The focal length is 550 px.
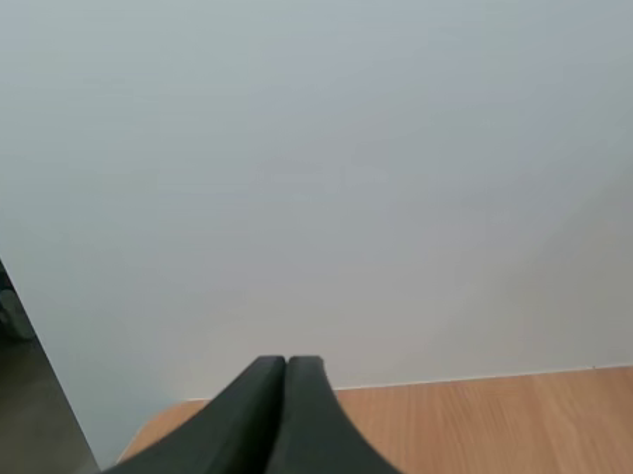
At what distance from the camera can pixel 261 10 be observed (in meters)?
0.460

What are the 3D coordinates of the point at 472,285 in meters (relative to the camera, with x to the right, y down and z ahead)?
(0.152, 0.047, 0.524)

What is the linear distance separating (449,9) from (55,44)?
0.349 metres

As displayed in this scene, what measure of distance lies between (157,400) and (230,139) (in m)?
0.332

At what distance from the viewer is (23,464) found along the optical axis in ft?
5.875

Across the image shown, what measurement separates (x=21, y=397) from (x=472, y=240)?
2218 millimetres

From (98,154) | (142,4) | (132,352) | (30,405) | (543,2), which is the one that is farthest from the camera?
(30,405)

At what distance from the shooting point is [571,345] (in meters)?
0.530

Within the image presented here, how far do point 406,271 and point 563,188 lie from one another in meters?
0.163

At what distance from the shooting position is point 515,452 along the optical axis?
1.485 ft

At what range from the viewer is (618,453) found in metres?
0.426

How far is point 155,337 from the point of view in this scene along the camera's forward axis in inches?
24.13

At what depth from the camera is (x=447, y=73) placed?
455 mm

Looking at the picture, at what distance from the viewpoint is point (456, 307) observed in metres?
0.536

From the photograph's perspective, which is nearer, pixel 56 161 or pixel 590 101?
pixel 590 101

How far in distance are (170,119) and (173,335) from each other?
23.8 cm

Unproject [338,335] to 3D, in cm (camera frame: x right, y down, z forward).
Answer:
(2.4, 10.4, 57.1)

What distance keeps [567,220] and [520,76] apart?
0.456 ft

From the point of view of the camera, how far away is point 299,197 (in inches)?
20.45

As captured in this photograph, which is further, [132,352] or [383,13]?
[132,352]

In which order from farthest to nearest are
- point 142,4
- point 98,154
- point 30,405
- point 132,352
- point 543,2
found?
1. point 30,405
2. point 132,352
3. point 98,154
4. point 142,4
5. point 543,2

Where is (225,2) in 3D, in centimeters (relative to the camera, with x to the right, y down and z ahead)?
(-7.6, -19.7, 46.2)

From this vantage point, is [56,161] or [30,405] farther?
[30,405]
